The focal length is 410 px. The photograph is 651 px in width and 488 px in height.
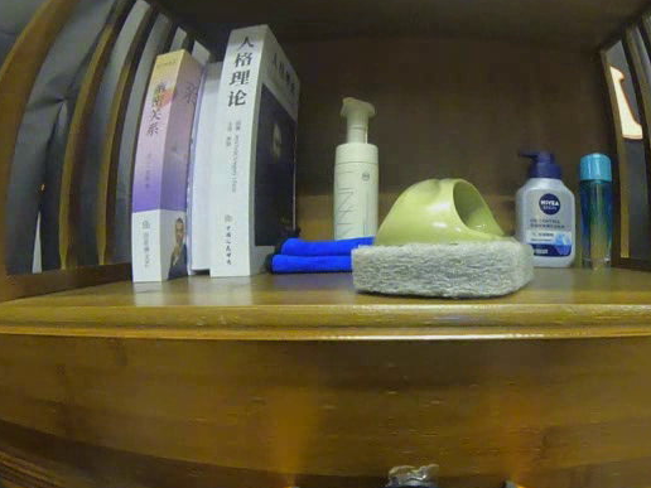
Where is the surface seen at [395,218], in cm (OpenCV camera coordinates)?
(2.9, -1.3, 17.4)

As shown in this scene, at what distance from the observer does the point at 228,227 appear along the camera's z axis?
0.320 meters

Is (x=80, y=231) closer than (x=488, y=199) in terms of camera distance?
Yes

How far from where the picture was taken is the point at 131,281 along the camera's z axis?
32.6 centimetres

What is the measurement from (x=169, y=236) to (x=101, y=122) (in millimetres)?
151

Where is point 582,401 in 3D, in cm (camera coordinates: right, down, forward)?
(8.9, 6.0, 11.3)

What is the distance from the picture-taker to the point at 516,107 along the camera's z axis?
1.532 feet

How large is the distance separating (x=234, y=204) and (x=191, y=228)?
5.7 cm

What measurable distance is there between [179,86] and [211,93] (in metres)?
0.037

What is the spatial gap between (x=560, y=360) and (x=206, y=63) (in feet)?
1.350

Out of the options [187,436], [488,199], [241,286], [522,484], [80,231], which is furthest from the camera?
[488,199]

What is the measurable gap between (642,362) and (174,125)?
0.364 metres

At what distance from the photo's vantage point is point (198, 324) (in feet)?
0.487

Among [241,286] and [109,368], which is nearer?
[109,368]

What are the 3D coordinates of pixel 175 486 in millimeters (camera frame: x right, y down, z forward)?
(-72, 112, 141)

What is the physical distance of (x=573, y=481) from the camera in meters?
0.110

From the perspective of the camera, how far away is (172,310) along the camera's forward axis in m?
0.154

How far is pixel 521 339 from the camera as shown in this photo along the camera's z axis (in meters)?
0.120

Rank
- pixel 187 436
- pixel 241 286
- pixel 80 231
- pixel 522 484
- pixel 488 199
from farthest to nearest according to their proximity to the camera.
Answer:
pixel 488 199
pixel 80 231
pixel 241 286
pixel 187 436
pixel 522 484

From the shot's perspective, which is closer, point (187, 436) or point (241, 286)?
point (187, 436)

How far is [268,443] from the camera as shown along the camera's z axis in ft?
0.441

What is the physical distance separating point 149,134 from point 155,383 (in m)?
0.253

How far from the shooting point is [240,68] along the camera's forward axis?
0.330 m
